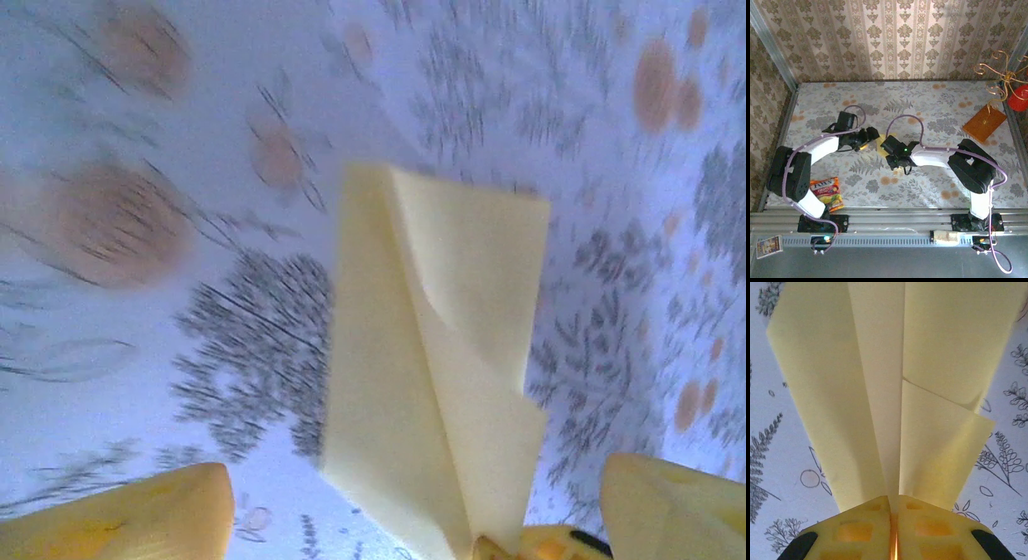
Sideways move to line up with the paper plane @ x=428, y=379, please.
right by 0.006 m
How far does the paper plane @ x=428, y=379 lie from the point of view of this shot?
roughly 0.179 m
